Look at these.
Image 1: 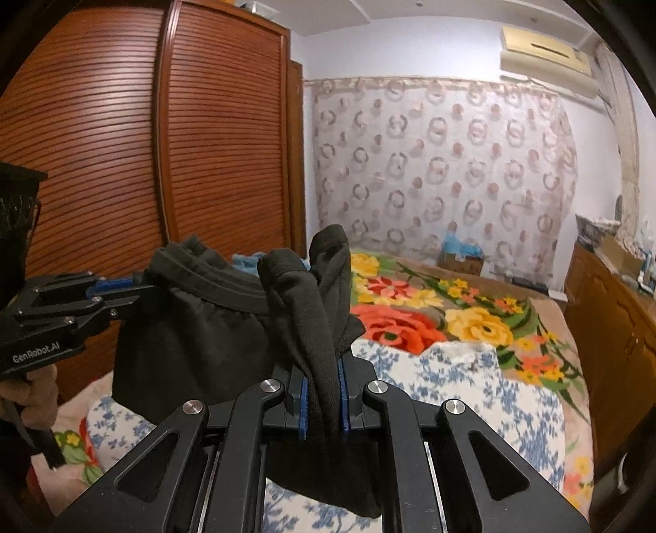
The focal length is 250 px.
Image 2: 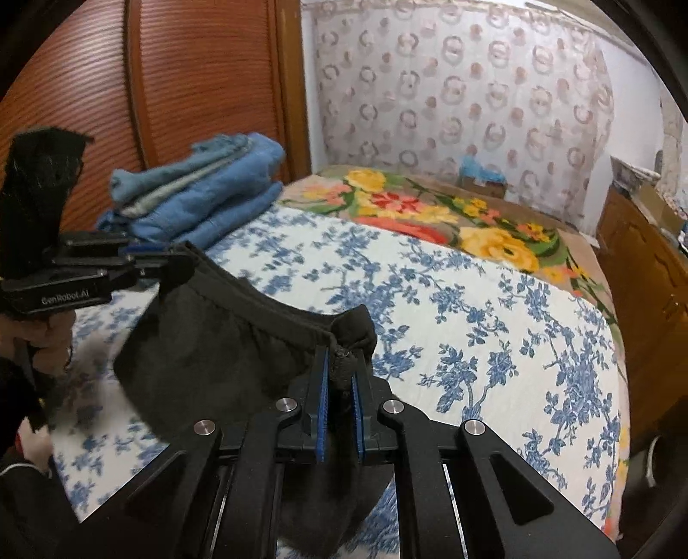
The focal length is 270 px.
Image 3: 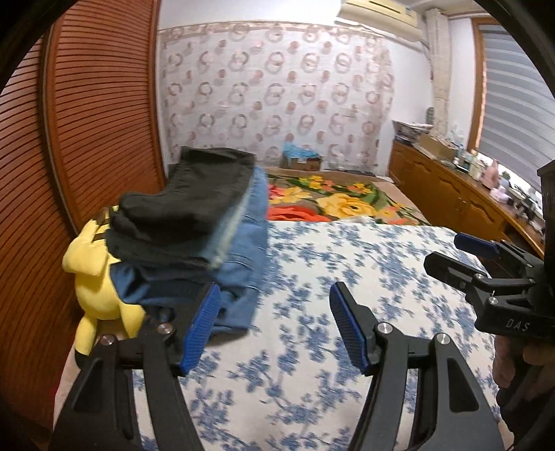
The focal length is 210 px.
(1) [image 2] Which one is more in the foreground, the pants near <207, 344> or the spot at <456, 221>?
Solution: the pants near <207, 344>
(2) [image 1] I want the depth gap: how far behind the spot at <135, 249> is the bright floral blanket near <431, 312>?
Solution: 10.8 in
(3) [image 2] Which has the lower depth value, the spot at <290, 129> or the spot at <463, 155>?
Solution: the spot at <290, 129>
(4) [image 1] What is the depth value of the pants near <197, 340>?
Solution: 5.9 in
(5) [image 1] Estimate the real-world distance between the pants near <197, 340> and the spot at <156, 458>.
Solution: 4.4 in
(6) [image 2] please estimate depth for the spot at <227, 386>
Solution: 5.8 in
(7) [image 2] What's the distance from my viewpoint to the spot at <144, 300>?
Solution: 10.5 in
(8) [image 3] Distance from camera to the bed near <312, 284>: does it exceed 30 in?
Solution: no
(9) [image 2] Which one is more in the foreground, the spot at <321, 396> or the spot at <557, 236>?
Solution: the spot at <321, 396>
